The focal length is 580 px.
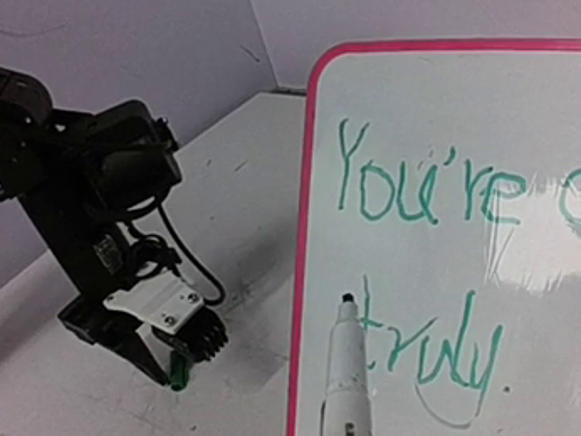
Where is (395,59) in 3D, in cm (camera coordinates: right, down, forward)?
(5.4, -8.2, 28.6)

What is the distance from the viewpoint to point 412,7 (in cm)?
72.8

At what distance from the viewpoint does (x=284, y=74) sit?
3.343 ft

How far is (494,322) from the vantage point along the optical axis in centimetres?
26.5

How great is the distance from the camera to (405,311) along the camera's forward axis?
0.967 feet

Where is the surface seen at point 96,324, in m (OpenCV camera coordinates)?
(-0.149, 0.082, 0.424)

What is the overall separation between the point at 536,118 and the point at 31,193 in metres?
0.326

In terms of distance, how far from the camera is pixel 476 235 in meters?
0.268

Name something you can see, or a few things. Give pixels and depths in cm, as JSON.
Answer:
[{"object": "white marker", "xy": [345, 403], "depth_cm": 10.9}]

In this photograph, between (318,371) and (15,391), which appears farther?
(15,391)

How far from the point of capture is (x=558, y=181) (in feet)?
0.789

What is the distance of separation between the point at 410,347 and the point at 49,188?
0.866 feet

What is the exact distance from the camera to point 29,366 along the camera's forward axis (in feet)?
1.884

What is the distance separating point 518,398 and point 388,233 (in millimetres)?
107

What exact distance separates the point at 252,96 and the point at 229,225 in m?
0.418

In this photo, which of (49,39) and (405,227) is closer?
(405,227)

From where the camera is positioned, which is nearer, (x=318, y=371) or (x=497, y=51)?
(x=497, y=51)

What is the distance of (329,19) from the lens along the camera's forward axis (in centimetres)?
85.0
